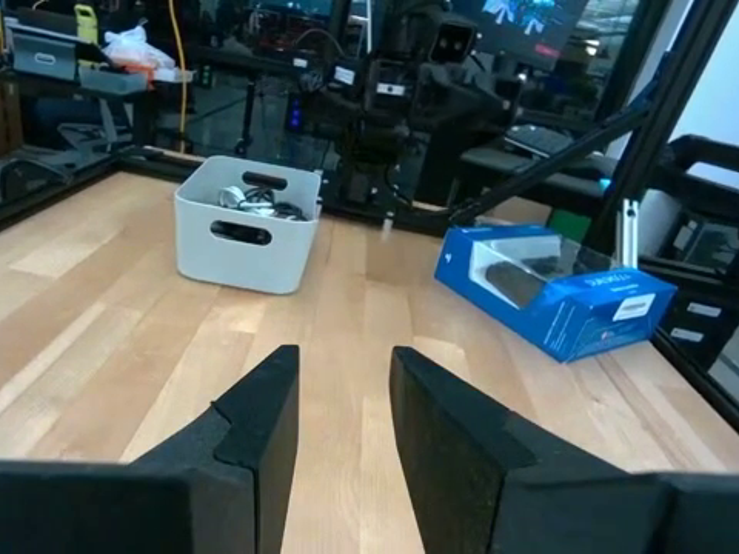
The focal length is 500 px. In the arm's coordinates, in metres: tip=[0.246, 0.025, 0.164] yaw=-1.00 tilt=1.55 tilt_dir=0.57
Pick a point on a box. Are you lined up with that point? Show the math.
Box: at (584, 307)
Going straight down, the gripper lands: below the image
Error right in the image ≈ 0.269 m
Error up in the image ≈ 0.321 m
Image right, in the arm's axes = (cos(yaw), sin(yaw)) = (cos(-1.00), sin(-1.00)) = (0.540, -0.841)
Image up, in the arm's axes = (-sin(yaw), cos(yaw)) = (0.841, 0.540)
Move = error right × image right + error up × image up = 0.269 × (0.540, -0.841) + 0.321 × (0.841, 0.540) = (0.415, -0.053) m
Target = tip + move = (0.246, 0.025) + (0.415, -0.053) = (0.661, -0.028) m
Length of the move = √(0.415² + (-0.053)²) = 0.418 m
Lined up (within 0.02 m)? 0.418 ≥ 0.02, so no
